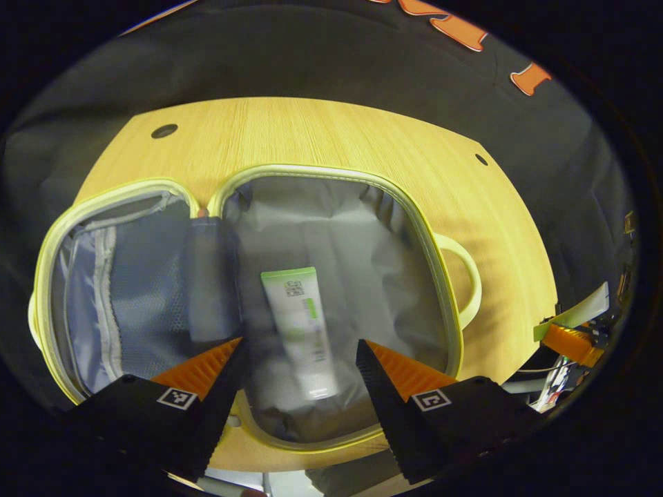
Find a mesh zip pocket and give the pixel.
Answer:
[132, 297]

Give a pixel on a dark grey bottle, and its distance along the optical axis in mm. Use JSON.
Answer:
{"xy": [208, 276], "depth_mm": 162}

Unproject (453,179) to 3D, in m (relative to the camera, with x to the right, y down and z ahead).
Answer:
(0.310, -0.195, 0.469)

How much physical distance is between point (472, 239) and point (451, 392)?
42.3cm

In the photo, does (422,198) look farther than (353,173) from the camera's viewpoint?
Yes

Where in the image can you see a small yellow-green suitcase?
[446, 289]

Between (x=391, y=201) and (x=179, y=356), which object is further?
(x=391, y=201)

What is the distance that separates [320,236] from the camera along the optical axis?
10.84 inches

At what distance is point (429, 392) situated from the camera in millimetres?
71

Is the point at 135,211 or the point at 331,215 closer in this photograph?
the point at 135,211

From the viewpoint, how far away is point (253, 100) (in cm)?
38.7

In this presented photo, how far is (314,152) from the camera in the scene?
1.185 feet

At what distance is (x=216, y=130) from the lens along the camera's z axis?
12.81 inches

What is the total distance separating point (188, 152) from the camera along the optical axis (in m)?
0.29

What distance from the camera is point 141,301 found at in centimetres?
15.1

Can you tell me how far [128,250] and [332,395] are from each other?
288 millimetres

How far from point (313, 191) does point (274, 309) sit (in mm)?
159

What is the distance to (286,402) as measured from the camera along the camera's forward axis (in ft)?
0.57

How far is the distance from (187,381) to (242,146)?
0.39 m

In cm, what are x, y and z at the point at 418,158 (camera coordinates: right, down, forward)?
(21.1, -23.8, 45.3)
